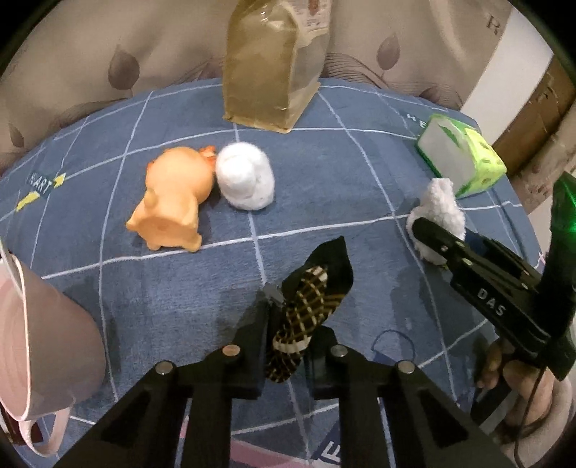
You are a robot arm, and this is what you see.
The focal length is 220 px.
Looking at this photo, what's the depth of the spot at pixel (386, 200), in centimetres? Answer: Approx. 18.6 cm.
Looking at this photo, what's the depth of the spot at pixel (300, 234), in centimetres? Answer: Approx. 16.1 cm.
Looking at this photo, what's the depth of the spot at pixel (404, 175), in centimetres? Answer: Approx. 20.7 cm.
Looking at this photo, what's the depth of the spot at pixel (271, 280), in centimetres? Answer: Approx. 14.4 cm.
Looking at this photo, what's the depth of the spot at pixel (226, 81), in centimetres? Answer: Approx. 16.5 cm.
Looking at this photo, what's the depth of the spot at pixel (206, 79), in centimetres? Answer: Approx. 25.1 cm.
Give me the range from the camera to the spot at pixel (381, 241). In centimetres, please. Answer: Approx. 16.7 cm.
